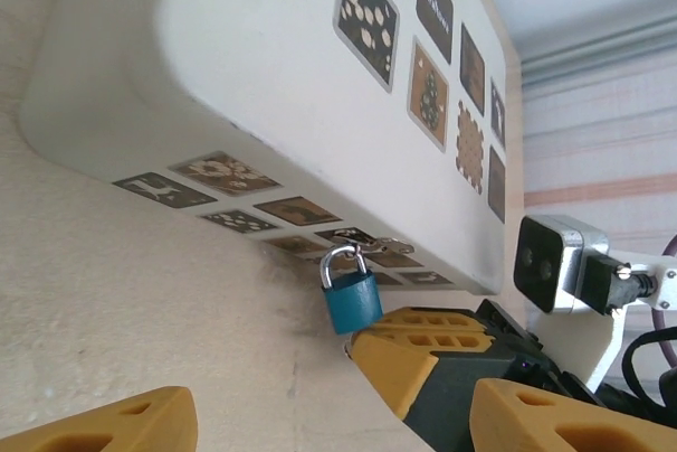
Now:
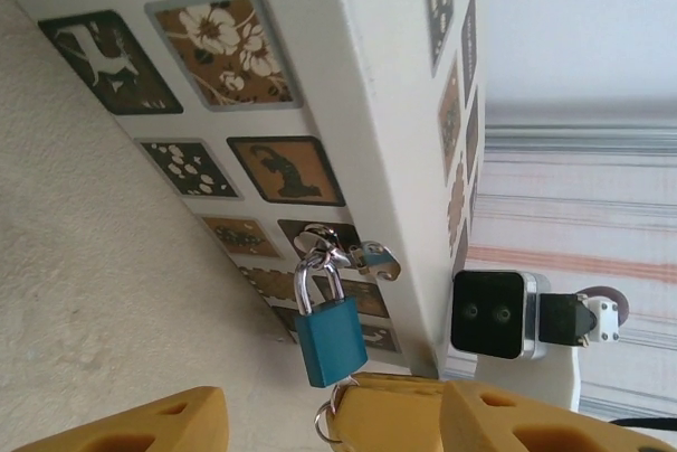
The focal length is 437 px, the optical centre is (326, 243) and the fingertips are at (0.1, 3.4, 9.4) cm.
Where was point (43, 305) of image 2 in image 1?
[49, 352]
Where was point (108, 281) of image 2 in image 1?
[108, 320]
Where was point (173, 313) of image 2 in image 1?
[182, 334]
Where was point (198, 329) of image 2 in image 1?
[213, 342]
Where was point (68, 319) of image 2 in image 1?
[76, 358]
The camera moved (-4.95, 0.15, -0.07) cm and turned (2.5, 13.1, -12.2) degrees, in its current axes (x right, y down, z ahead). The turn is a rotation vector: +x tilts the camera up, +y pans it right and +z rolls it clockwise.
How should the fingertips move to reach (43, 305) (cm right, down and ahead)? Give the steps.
In image 1: (49, 352)
Lens distortion: small
With the camera's turn undone = (49, 352) rotated by (-2.5, -13.1, 12.2) degrees = (-147, 311)
Disparity in x = -147 - 43 = -190 px
Pixels from centre = -147 - 326 = -473 px
Depth = (focal length * move right - pixels from centre * move ahead) / disparity = (437 * (-4.95) - (-473) * (-0.07)) / (-190) = (-2163.15 - 33.11) / (-190) = -2196.26 / (-190) = 11.6 cm
Right of the camera ~ -7.7 cm
Down from the camera ~ 1.7 cm
From the fingertips = (right, down, depth) - fingertips = (-7.7, 1.7, 11.6) - (0.1, 3.4, 9.4) = (-7.8, -1.7, 2.2) cm
Between the fingers? no
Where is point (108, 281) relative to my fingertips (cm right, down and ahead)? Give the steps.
In image 1: (108, 320)
Lens distortion: small
With the camera's turn undone = (108, 320) rotated by (-2.5, -13.1, 12.2) degrees = (-54, 286)
Disparity in x = -54 - 108 = -162 px
Pixels from centre = -54 - 326 = -380 px
Depth = (focal length * move right - pixels from centre * move ahead) / disparity = (437 * (-4.95) - (-380) * (-0.07)) / (-162) = (-2163.15 - 26.6) / (-162) = -2189.75 / (-162) = 13.5 cm
Right of the camera = (x - centre x) * depth / focal length = (108 - 326) * 13.5 / 437 = -6.7 cm
Down from the camera = (y - centre y) * depth / focal length = (281 - 243) * 13.5 / 437 = 1.2 cm
From the fingertips = (right, down, depth) - fingertips = (-6.7, 1.2, 13.5) - (0.1, 3.4, 9.4) = (-6.8, -2.2, 4.1) cm
Between the fingers? no
